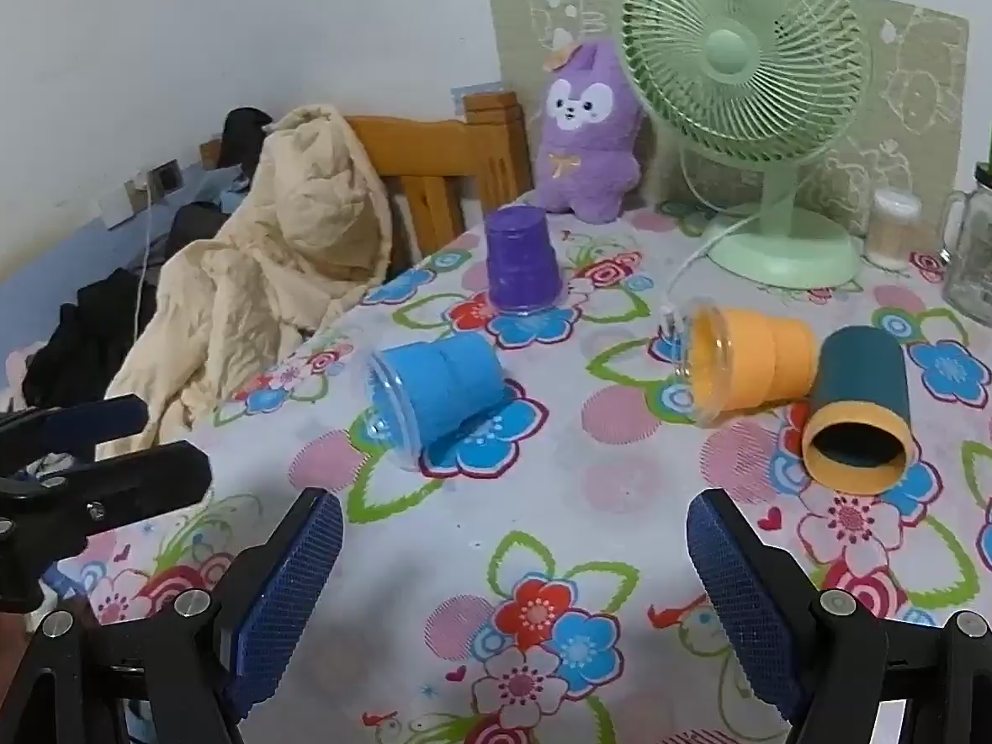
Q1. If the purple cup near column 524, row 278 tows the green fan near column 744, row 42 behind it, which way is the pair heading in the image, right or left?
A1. left

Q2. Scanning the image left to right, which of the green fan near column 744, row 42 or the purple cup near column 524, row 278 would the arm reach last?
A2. the green fan

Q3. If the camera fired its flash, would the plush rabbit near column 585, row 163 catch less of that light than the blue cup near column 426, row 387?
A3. yes

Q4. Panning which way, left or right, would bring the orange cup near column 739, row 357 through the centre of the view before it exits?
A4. right

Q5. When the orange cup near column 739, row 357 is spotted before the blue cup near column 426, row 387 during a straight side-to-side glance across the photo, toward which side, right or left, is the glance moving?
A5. left

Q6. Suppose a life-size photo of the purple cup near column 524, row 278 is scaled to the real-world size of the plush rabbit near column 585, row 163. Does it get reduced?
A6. no

